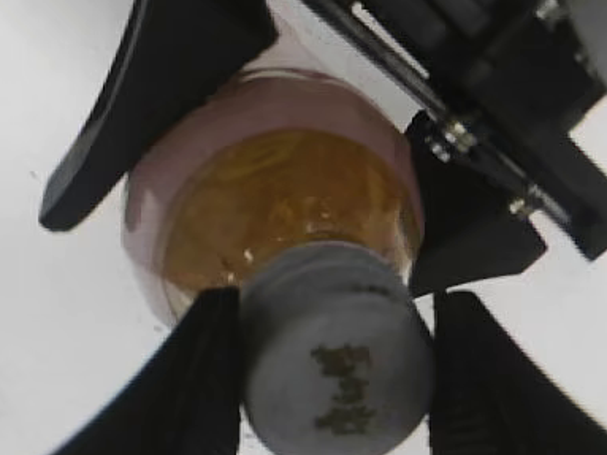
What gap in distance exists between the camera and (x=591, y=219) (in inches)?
7.63

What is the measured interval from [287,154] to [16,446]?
27.4 centimetres

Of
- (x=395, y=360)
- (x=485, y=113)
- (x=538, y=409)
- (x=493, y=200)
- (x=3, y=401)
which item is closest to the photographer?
(x=538, y=409)

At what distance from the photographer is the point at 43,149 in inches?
12.01

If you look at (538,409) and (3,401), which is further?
(3,401)

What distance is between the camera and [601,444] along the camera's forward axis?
0.08 metres

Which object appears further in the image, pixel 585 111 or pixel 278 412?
pixel 585 111

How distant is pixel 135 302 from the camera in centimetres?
34.0

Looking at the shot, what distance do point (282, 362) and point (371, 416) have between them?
15 mm

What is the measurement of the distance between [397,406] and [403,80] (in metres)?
0.07

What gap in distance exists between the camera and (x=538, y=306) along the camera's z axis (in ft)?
1.26

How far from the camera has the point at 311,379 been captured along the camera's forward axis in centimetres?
10.7

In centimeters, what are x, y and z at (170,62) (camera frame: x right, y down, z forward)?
(-2.3, -2.9, 13.8)

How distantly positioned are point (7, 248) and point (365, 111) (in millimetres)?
212

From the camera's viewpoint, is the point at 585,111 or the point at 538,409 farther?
the point at 585,111

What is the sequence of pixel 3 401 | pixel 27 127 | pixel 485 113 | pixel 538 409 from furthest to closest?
pixel 3 401 → pixel 27 127 → pixel 485 113 → pixel 538 409

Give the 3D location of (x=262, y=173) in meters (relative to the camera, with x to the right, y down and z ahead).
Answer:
(-0.007, -0.009, 0.135)

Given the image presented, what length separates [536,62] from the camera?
128 mm

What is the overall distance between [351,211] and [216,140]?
27mm

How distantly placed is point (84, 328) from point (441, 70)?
9.72 inches

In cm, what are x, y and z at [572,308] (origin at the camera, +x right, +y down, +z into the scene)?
(13.6, 4.1, 38.9)

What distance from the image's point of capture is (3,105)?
0.969 feet

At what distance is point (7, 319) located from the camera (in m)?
0.33
